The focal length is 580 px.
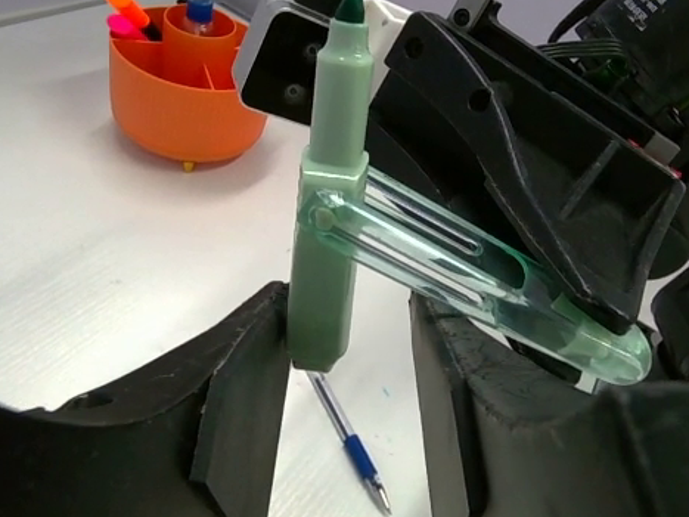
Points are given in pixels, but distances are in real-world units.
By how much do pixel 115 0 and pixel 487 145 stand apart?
0.454 metres

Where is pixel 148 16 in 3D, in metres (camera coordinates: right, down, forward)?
(-0.176, -0.217, 0.515)

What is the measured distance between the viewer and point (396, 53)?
7.34 inches

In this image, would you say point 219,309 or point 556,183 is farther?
point 219,309

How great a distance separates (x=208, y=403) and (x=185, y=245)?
16.26 inches

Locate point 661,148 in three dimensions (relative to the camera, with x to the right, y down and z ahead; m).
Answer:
(0.103, -0.036, 0.180)

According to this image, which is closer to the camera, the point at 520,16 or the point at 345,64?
the point at 345,64

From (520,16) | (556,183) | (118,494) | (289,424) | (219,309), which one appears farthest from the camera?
(520,16)

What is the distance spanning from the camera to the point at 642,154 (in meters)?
0.164

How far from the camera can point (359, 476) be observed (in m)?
0.382

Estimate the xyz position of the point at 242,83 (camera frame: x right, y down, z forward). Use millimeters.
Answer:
(-39, -68, 222)

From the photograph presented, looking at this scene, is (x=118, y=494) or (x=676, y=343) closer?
(x=118, y=494)

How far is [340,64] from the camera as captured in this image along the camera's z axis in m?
0.103

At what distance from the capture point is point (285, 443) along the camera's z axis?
38.4 centimetres

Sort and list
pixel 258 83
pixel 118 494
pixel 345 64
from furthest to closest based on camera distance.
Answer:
pixel 258 83 → pixel 345 64 → pixel 118 494

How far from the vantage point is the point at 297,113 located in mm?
235

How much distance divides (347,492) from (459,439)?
0.328 m

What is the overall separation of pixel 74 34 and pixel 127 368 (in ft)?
1.456

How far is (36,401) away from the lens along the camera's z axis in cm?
36.1

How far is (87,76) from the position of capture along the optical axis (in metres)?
0.602

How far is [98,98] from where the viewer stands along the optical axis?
22.86 inches

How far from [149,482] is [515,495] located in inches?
1.43

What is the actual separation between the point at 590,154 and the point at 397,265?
0.090m
